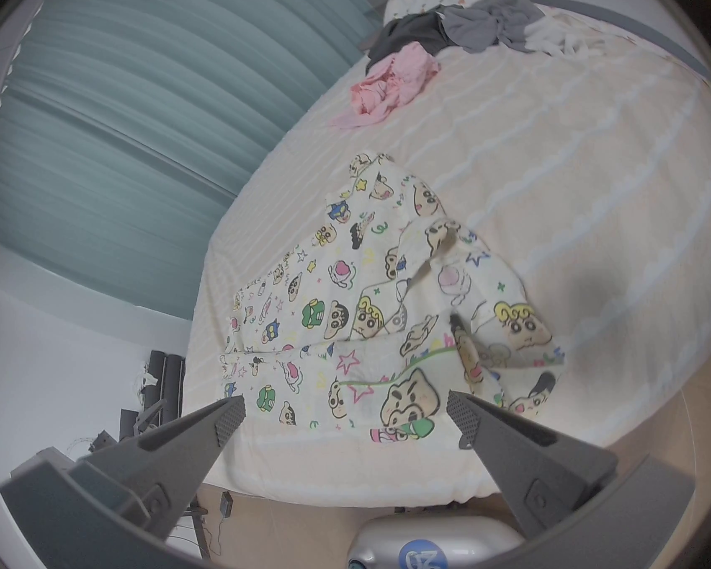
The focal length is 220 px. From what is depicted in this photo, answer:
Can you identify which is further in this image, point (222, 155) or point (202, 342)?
point (222, 155)

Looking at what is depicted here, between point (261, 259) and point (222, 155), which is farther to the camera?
point (222, 155)

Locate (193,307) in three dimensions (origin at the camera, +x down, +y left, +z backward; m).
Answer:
(0.246, 1.753, -1.975)

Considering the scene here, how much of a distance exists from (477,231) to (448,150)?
0.147m

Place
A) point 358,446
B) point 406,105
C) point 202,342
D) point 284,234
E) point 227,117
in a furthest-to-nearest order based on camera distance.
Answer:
point 227,117, point 202,342, point 284,234, point 406,105, point 358,446

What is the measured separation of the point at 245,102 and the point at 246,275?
1.188 metres

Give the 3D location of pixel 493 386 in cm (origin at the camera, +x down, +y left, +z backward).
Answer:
(7.4, -10.3, -13.6)

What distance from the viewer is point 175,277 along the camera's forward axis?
5.355 ft

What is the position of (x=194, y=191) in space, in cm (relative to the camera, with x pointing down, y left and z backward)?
(-66.8, 112.7, -122.5)

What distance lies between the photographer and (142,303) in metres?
1.644

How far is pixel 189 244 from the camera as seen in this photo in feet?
4.887

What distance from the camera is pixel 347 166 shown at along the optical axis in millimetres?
426

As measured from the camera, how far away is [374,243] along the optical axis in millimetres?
272

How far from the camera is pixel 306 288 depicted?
36.0cm

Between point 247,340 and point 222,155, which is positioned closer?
point 247,340

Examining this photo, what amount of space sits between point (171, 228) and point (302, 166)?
1.457 metres

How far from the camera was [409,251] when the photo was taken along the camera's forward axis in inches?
8.90

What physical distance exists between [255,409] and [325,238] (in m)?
0.320

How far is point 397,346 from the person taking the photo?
193 mm

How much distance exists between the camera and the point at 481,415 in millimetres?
66

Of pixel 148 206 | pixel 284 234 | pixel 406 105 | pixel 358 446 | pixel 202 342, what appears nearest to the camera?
pixel 358 446

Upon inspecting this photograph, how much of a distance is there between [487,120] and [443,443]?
15.48 inches

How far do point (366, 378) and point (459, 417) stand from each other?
110mm
